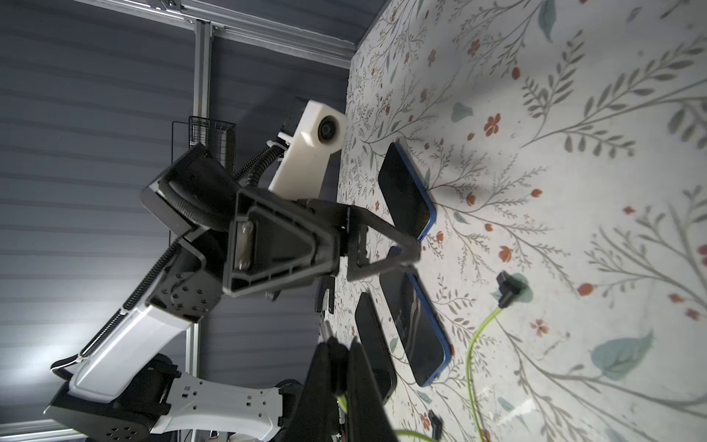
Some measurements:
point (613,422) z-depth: 124 mm
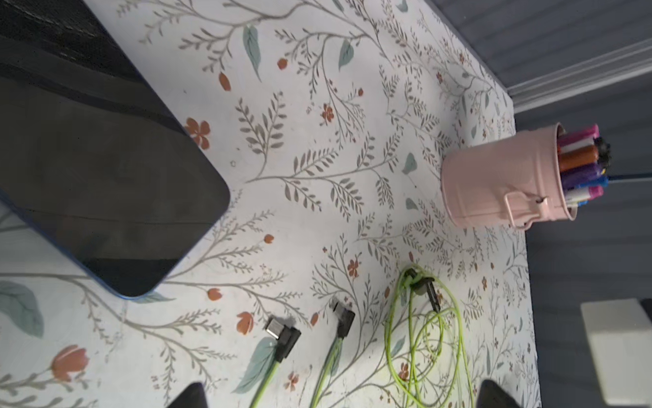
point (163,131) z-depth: 162 mm
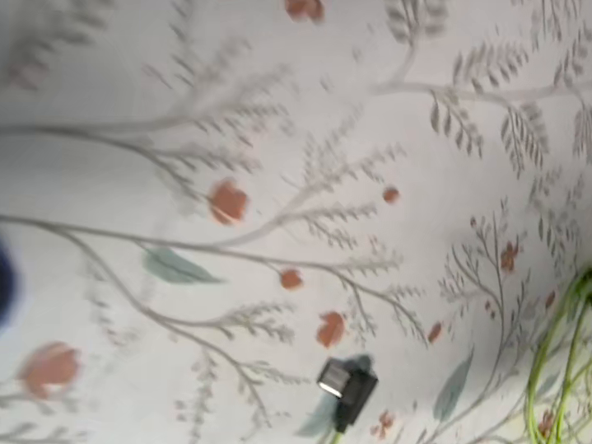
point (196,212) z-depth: 160 mm
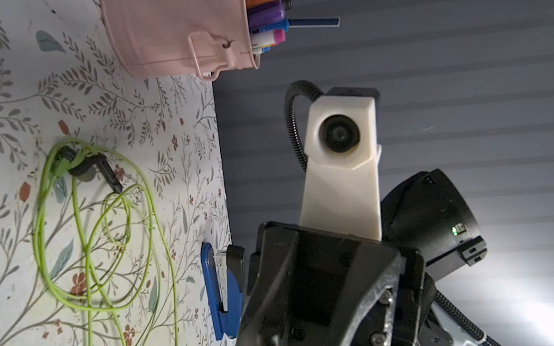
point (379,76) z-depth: 616 mm
